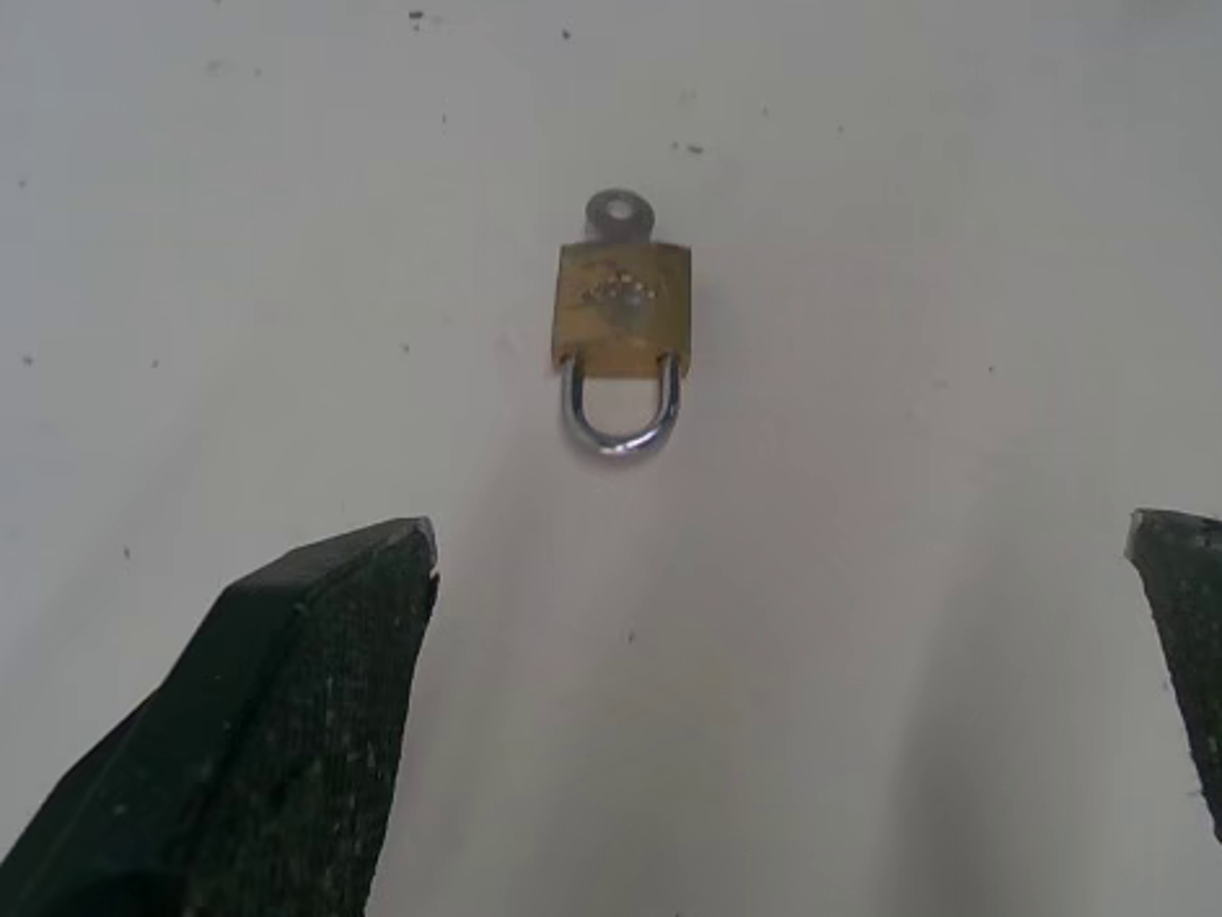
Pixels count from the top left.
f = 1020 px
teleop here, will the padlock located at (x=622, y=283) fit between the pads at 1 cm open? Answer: no
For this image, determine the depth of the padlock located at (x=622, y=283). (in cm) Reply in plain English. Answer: I'd say 17.2 cm.
